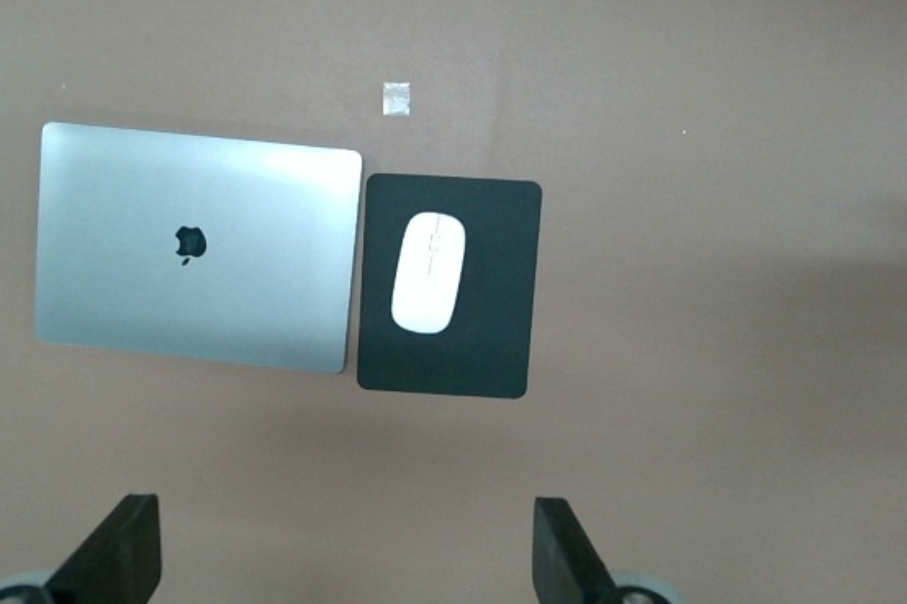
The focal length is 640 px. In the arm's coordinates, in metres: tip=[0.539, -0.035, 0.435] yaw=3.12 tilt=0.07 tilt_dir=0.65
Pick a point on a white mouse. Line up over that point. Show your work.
White mouse: at (428, 274)
Going straight down, the gripper lands at: (403, 276)
Gap right in the picture ≈ 0.024 m
Gap up in the picture ≈ 0.003 m
Picture right, in the arm's axes = (cos(yaw), sin(yaw)) = (cos(3.12), sin(3.12)) = (-1.000, 0.022)
Picture up, in the arm's axes = (-sin(yaw), cos(yaw)) = (-0.022, -1.000)
Move = gap right × picture right + gap up × picture up = 0.024 × (-1.000, 0.022) + 0.003 × (-0.022, -1.000) = (-0.024, -0.002) m
Goal = tip + move = (0.539, -0.035) + (-0.024, -0.002) = (0.515, -0.037) m
Length of the move = √((-0.024)² + (-0.002)²) = 0.024 m
Lined up before moving (within 0.02 m)? 0.024 ≥ 0.02, so no
